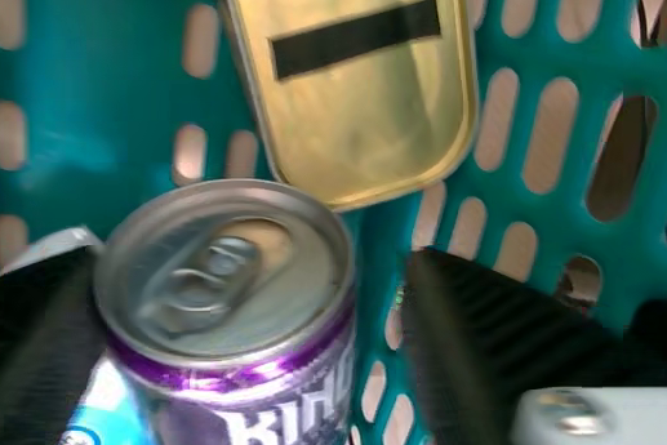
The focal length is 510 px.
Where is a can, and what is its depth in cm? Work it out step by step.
Position in the image: (225, 294)
Edge pixels: (115, 356), (354, 356)
Size in the image = 354 − 115 = 239 px
True size ≈ 4.8 cm
Depth = focal length × true size / size in the image = 510 × 4.8 / 239 = 10.2 cm
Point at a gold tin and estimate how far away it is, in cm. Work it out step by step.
Position in the image: (348, 12)
Edge pixels: (244, 64), (472, 45)
Size in the image = √((472 − 244)² + (64 − 45)²) = 229 px
True size ≈ 5.6 cm
Depth = focal length × true size / size in the image = 510 × 5.6 / 229 = 12.5 cm
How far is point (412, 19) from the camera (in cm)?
12.0
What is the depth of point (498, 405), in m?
0.073
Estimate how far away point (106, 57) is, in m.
0.151
